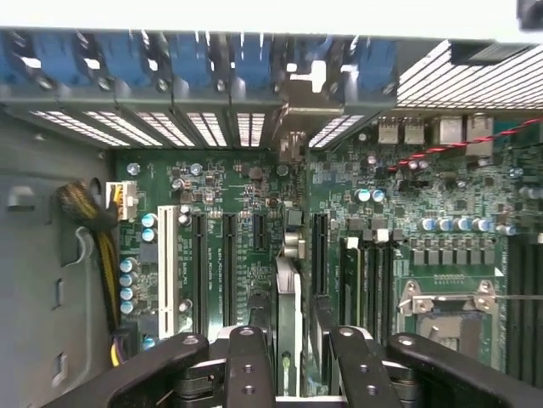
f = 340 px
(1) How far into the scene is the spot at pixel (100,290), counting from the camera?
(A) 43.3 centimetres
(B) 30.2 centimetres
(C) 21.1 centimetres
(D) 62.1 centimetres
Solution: (C)
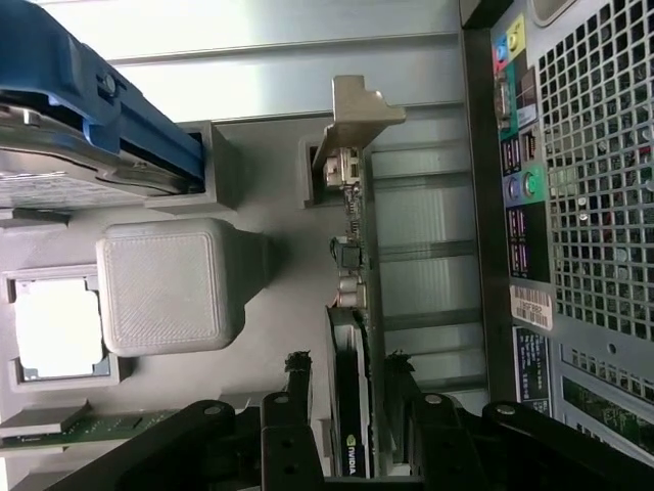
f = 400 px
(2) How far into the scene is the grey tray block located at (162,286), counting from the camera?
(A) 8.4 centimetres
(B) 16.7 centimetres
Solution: (A)
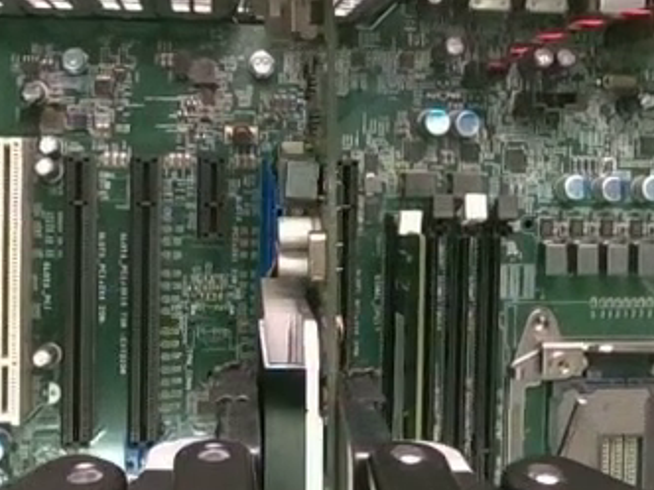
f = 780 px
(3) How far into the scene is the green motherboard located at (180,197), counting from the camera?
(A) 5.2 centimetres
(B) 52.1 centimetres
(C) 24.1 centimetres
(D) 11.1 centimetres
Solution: (C)
